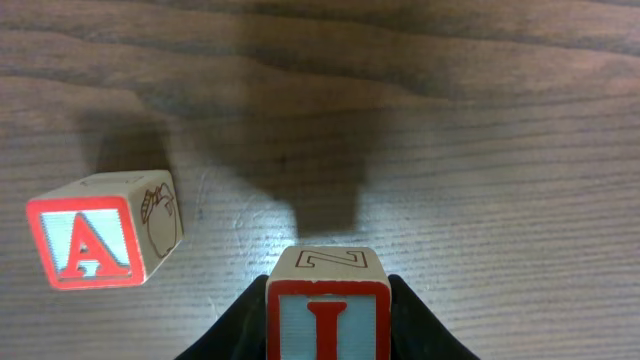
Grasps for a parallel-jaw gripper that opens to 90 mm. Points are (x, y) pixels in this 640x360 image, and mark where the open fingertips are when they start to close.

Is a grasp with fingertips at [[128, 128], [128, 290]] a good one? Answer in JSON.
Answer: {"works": true}

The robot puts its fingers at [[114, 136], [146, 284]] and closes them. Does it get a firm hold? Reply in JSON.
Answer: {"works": true}

